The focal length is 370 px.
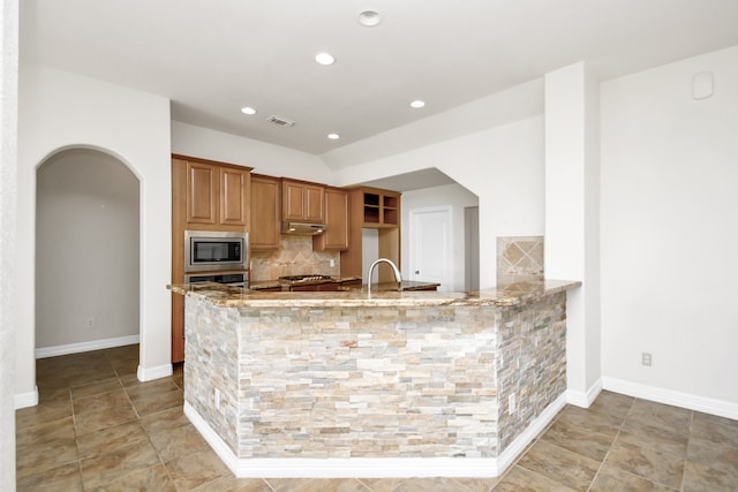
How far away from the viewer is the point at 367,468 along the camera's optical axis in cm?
209

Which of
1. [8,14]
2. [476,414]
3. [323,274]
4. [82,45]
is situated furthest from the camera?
[323,274]

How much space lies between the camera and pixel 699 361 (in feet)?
9.58

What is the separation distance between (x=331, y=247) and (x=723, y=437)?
15.2 ft

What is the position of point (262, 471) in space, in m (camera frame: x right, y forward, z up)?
(-0.61, 2.09, -1.29)

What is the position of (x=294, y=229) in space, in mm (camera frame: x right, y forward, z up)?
(-1070, 5254, 232)

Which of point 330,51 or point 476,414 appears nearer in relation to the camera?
point 476,414

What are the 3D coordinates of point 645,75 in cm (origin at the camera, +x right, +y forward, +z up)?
(236, 312, 146)

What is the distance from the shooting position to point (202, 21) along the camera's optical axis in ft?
8.13

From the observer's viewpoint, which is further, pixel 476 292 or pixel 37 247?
pixel 37 247

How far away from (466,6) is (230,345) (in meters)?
2.57

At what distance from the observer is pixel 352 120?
434 cm

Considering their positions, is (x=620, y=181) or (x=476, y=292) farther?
(x=620, y=181)

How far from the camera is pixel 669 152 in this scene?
3014mm

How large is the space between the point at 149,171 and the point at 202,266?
113cm

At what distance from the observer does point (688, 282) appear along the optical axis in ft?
9.68

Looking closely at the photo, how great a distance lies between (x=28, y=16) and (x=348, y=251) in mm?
4434

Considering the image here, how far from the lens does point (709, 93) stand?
2844mm

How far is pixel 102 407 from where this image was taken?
3.00 meters

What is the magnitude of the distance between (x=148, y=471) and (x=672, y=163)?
4.38 m

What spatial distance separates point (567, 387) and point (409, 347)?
5.99ft

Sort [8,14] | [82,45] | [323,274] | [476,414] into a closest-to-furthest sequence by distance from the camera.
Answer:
[8,14]
[476,414]
[82,45]
[323,274]

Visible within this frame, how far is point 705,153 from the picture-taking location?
287 centimetres
